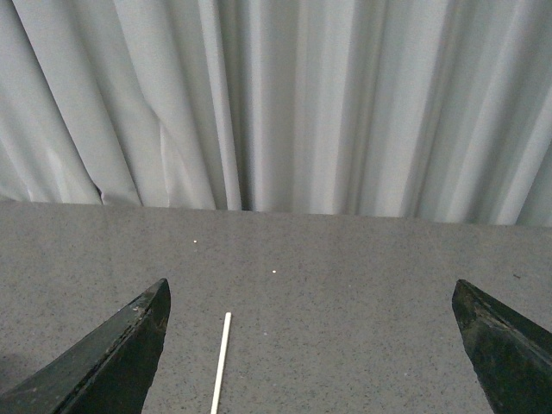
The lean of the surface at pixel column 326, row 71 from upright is 3 deg.
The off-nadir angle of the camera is 60 deg.
